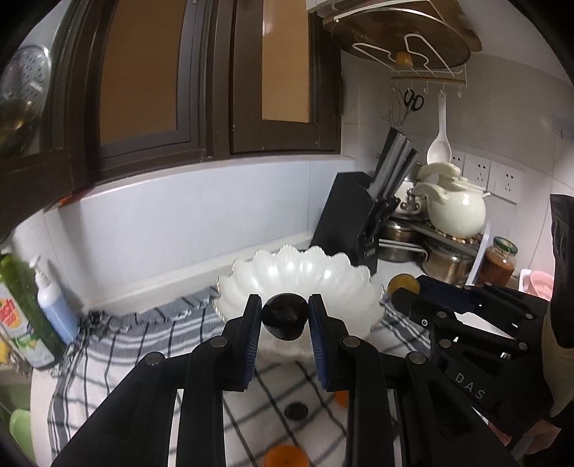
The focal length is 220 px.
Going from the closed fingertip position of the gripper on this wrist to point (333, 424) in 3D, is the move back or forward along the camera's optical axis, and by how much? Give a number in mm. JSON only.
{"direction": "forward", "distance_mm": 74}

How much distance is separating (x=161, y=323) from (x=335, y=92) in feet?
2.437

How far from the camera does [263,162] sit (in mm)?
447

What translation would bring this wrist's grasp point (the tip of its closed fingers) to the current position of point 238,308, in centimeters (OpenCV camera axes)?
(-8.1, 7.8, 24.0)

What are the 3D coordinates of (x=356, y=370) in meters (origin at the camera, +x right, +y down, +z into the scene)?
(0.023, 0.041, 0.061)

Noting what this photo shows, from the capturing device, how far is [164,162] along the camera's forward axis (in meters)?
0.410

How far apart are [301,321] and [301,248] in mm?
462

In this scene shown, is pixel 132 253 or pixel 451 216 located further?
pixel 451 216

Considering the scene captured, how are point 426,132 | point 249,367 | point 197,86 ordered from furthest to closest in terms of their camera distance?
point 426,132 > point 197,86 > point 249,367

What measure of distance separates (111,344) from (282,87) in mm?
690

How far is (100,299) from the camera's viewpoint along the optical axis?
0.321 meters

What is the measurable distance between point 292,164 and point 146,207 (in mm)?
325

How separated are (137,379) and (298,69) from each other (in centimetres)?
67.9

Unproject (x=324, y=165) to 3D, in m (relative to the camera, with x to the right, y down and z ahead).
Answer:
(0.102, -0.203, 0.538)

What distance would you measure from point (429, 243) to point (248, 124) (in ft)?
1.713

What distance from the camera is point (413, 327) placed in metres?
0.342

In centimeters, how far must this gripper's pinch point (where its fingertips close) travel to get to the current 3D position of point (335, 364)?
6.6

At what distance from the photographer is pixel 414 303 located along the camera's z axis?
129 mm

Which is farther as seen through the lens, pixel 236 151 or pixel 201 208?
pixel 236 151

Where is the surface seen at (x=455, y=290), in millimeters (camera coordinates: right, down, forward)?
(131, 35, 130)

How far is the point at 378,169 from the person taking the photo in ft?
1.118

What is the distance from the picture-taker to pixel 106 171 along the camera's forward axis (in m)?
0.350

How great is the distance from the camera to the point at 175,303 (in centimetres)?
39.4

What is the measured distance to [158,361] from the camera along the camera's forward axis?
0.200 ft

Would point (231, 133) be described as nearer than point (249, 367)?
No

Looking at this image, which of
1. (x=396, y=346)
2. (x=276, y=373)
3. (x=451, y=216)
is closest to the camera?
(x=276, y=373)

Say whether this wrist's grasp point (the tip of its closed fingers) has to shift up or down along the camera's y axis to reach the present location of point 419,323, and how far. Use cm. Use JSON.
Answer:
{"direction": "down", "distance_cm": 1.8}
